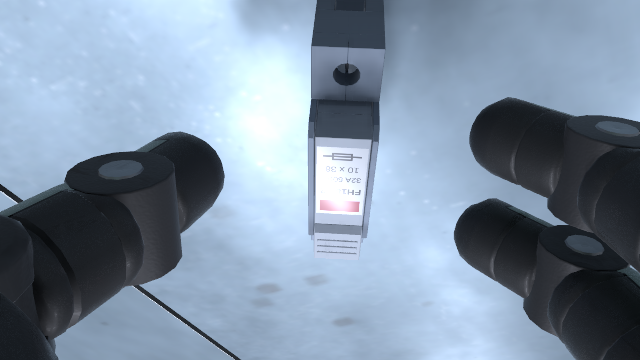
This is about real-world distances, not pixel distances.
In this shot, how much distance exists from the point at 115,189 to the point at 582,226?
0.339ft

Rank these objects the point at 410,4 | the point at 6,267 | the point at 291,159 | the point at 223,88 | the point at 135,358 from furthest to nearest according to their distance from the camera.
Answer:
the point at 135,358 > the point at 291,159 > the point at 223,88 > the point at 410,4 > the point at 6,267

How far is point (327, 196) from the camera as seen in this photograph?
0.148m

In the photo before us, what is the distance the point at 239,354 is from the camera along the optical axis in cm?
36.2

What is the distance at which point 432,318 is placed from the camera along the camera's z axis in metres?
0.312

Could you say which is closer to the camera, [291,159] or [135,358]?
[291,159]

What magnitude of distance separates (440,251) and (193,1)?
0.163 m

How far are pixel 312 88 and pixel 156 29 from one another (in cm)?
7.4

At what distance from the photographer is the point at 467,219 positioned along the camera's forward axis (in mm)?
153

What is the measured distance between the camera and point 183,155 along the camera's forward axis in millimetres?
139

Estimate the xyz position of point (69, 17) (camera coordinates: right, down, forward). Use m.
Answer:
(-0.084, -0.054, 0.181)

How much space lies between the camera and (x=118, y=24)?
0.181 meters

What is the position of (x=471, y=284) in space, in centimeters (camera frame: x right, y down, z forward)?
(7.9, 5.5, 28.4)

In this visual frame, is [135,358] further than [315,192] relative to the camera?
Yes

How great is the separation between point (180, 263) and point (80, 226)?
185mm

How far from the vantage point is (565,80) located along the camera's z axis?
7.36 inches

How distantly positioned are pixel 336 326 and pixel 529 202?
0.477ft

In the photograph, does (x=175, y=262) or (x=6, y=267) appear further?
(x=175, y=262)

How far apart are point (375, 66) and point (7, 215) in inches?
3.40

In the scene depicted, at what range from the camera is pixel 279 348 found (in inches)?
13.86

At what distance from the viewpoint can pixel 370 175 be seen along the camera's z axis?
14.4cm

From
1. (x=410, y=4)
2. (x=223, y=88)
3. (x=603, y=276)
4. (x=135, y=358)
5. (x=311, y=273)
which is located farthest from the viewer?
(x=135, y=358)

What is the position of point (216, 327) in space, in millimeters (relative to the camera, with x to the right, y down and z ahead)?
(-64, 92, 336)
